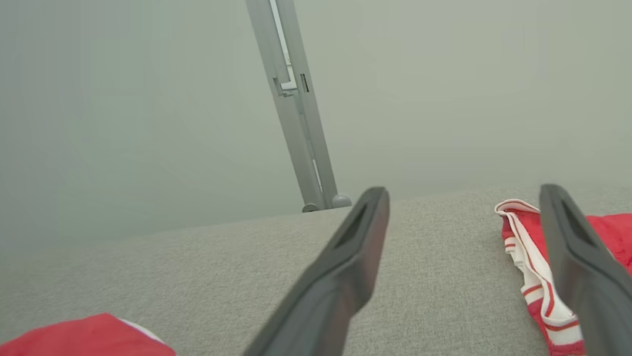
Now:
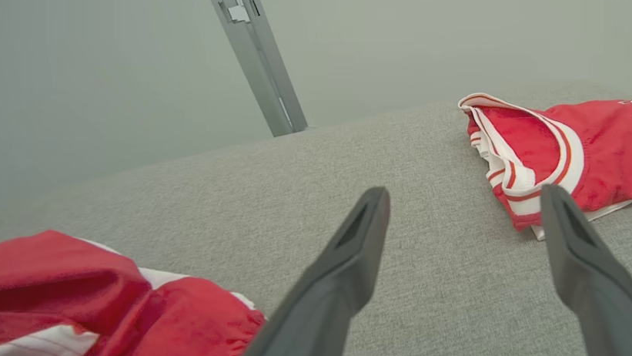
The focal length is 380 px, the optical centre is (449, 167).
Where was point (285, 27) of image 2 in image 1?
[329, 103]
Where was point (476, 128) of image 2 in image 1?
[510, 233]
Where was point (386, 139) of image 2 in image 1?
[420, 232]
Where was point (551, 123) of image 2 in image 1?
hidden
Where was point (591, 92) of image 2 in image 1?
[622, 197]
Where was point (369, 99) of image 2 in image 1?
[398, 173]
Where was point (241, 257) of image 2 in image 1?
hidden
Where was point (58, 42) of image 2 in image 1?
[119, 100]
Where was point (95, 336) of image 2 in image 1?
out of view
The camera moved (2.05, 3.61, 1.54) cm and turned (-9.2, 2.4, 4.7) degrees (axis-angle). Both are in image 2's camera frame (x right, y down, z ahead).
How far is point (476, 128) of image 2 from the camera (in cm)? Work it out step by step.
In image 1: (510, 233)
Lens distortion: small
Without the rotation = (510, 233) rotated by (9.2, -2.4, -4.7) degrees = (496, 167)
Shift in y = 167 - 128 = 39 px
Pixels from centre = 167 - 167 = 0 px
Depth = (focal length * move down - pixels from centre * move ahead) / shift = (380 * 3.61 - 0 * 1.54) / 39 = (1371.8 - 0) / 39 = 1371.8 / 39 = 35.2 cm
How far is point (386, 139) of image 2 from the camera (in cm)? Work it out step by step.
In image 1: (420, 232)
Lens distortion: small
Without the rotation = (420, 232) rotated by (9.2, -2.4, -4.7) degrees = (407, 173)
Shift in y = 173 - 139 = 34 px
Pixels from centre = 173 - 167 = 6 px
Depth = (focal length * move down - pixels from centre * move ahead) / shift = (380 * 3.61 - 6 * 1.54) / 34 = (1371.8 - 9.24) / 34 = 1362.56 / 34 = 40.1 cm
